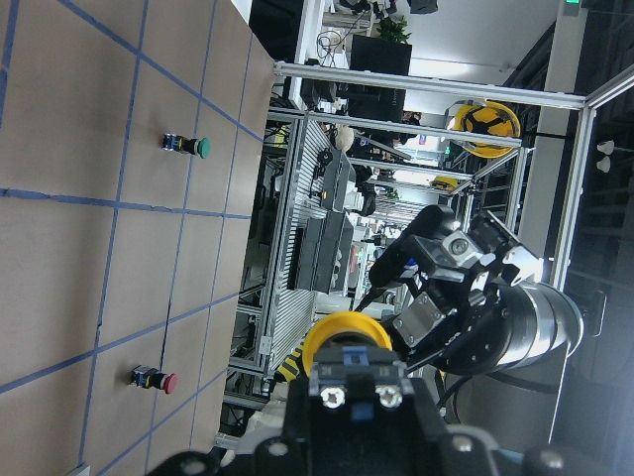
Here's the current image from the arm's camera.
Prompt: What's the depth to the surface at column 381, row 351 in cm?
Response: The camera sees the surface at column 381, row 351 at a depth of 16.2 centimeters.

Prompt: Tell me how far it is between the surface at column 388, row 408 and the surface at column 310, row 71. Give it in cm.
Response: The surface at column 388, row 408 and the surface at column 310, row 71 sit about 140.0 centimeters from each other.

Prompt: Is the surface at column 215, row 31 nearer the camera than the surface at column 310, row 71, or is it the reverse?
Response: The surface at column 215, row 31 and the surface at column 310, row 71 differ in depth, and the closer of them is the surface at column 215, row 31.

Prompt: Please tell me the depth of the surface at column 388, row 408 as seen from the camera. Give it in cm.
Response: From where the picture was taken, the surface at column 388, row 408 is about 13.4 centimeters away.

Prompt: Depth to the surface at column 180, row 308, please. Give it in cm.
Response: The surface at column 180, row 308 is at a depth of 104.3 centimeters.

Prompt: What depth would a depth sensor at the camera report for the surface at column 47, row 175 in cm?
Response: The surface at column 47, row 175 has a depth from the camera of 57.9 centimeters.

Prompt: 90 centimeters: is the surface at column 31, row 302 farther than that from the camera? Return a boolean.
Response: false

